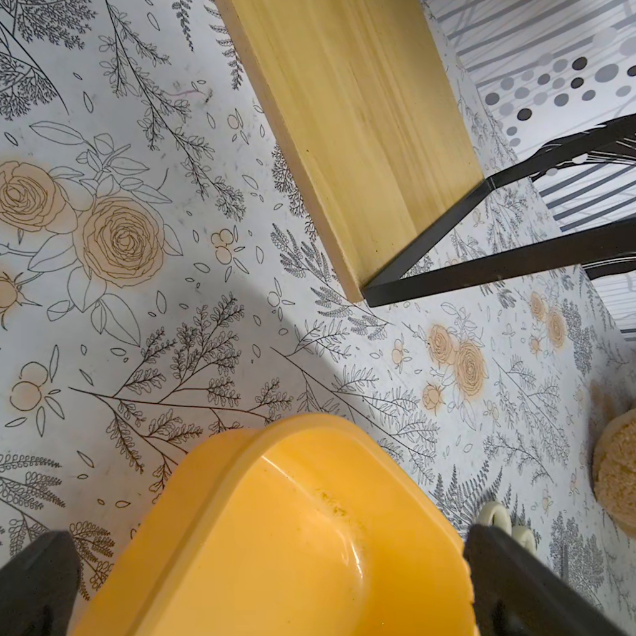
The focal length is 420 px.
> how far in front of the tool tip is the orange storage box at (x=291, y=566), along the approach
Around 7.3 cm to go.
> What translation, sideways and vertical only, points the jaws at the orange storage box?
1.4 cm right and 11.7 cm down, roughly.
